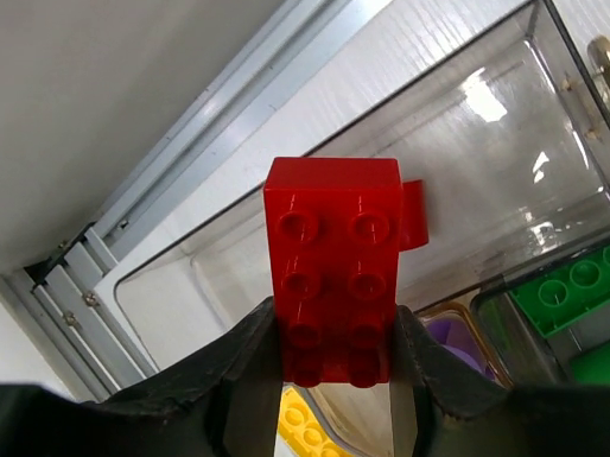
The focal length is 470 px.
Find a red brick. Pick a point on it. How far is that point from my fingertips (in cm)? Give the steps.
Where the fingertips would meet: at (336, 311), depth ≈ 14.9 cm
Red brick: at (332, 255), depth ≈ 11.7 cm
Ahead = object depth - fingertip depth = 11.7 - 14.9 = -3.2 cm
Right of the fingertips ≈ 0.0 cm
Down from the fingertips ≈ -1.8 cm
Total distance = √(ahead² + right² + down²) = √((-3.2)² + 0.0² + (-1.8)²) = 3.7 cm
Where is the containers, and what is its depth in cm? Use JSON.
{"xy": [546, 113], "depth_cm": 20.5}
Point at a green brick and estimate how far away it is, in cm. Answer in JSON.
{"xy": [588, 281], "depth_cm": 20.8}
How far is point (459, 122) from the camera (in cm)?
21.7
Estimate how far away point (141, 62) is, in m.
0.230
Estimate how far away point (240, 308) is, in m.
0.282
